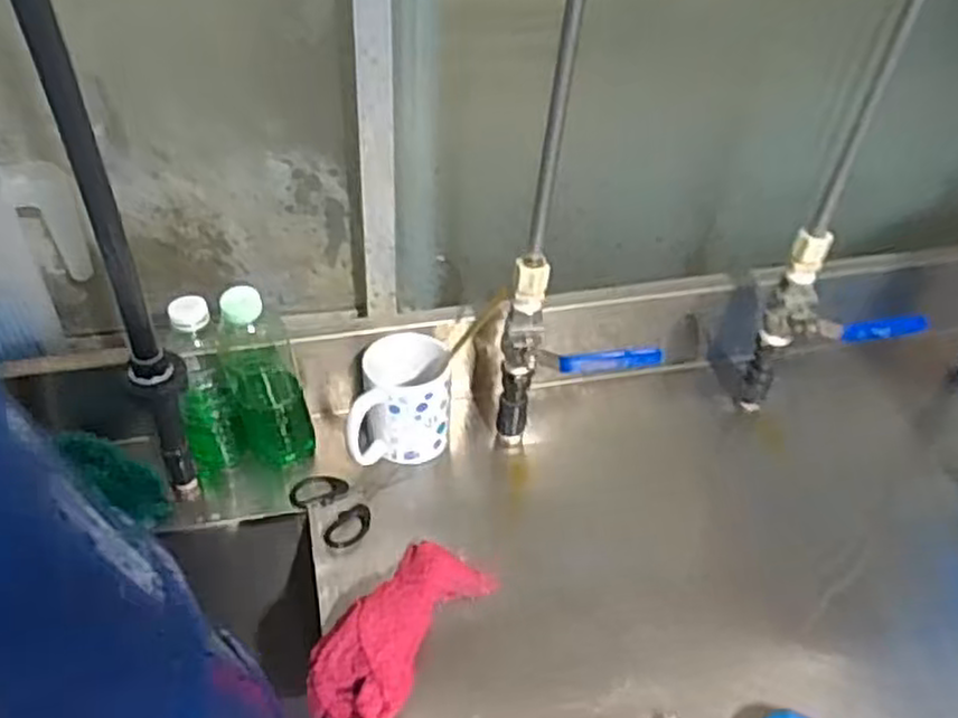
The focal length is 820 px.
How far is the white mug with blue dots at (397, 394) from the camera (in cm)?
76.7
